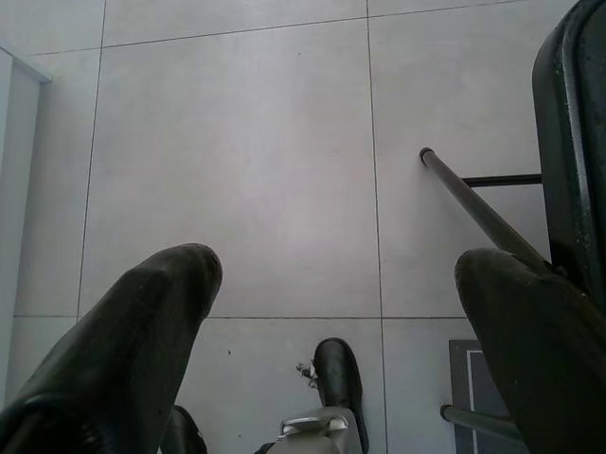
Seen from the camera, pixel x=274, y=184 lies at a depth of 711 millimeters.
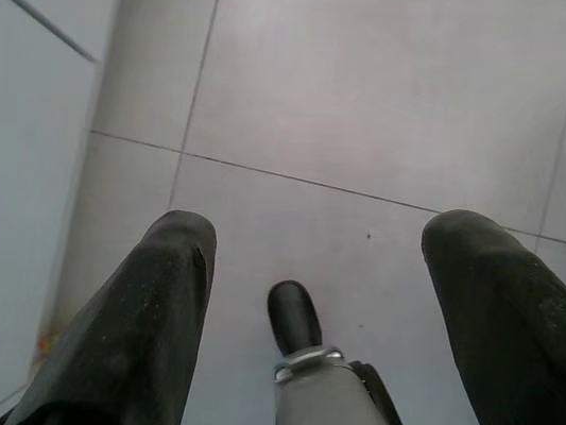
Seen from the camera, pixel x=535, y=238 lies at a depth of 671 millimeters.
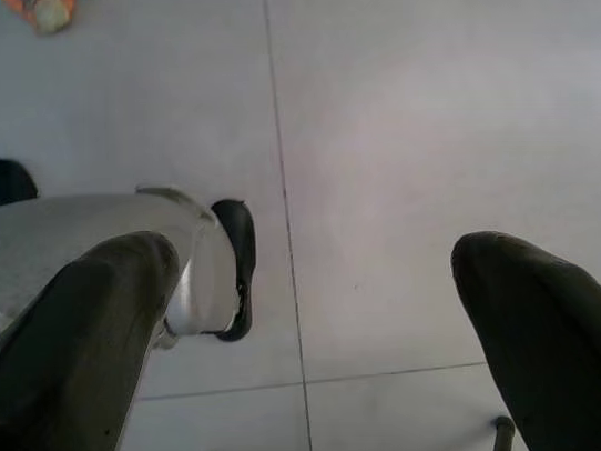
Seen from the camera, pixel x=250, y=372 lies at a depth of 633 millimeters.
